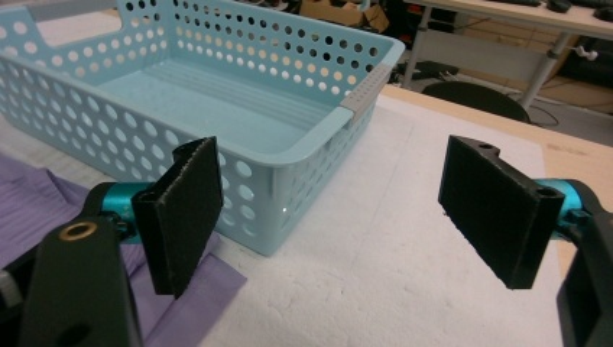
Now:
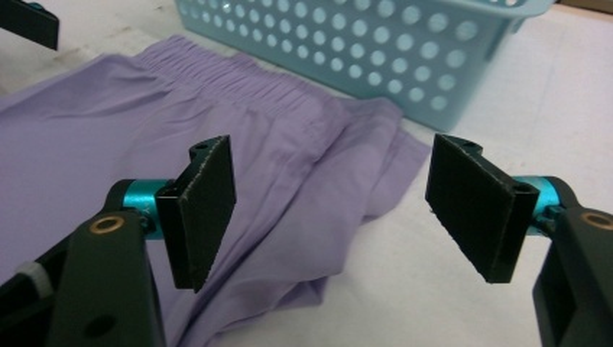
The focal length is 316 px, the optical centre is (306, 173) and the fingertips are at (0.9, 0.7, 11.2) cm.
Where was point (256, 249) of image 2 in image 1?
out of view
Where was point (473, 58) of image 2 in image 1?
[259, 194]
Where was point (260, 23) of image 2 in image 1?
[75, 133]
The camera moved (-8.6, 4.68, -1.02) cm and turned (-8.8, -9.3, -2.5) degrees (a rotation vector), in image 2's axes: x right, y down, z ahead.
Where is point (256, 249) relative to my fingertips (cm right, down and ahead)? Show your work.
Same point in image 1: out of view, so can't triangulate
Depth ≈ 15.0 cm
Right of the camera = (x - centre x) × depth / focal length = (256 - 306) × 15.0 / 316 = -2.4 cm
Down from the camera = (y - centre y) × depth / focal length = (249 - 173) × 15.0 / 316 = 3.6 cm
From the fingertips = (right, down, depth) - fingertips = (-2.4, 3.6, 15.0) - (0.9, 0.7, 11.2) = (-3.3, 2.9, 3.8) cm
Between the fingers? no
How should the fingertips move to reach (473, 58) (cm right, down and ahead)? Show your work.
Same point in image 1: (259, 194)
Lens distortion: small
Corrected for the turn = (259, 194) rotated by (8.8, 9.3, 2.5) degrees = (311, 144)
Parallax in x = 311 - 473 = -162 px
Pixels from centre = 311 - 306 = 5 px
Depth = (focal length × move right - pixels from centre × move ahead) / parallax = (316 × (-8.6) - 5 × (-1.02)) / (-162) = (-2717.6 - (-5.1)) / (-162) = -2712.5 / (-162) = 16.7 cm
Right of the camera ≈ 9.0 cm
Down from the camera ≈ -6.1 cm
From the fingertips = (right, down, depth) - fingertips = (9.0, -6.1, 16.7) - (0.9, 0.7, 11.2) = (8.1, -6.8, 5.5) cm
Between the fingers? no
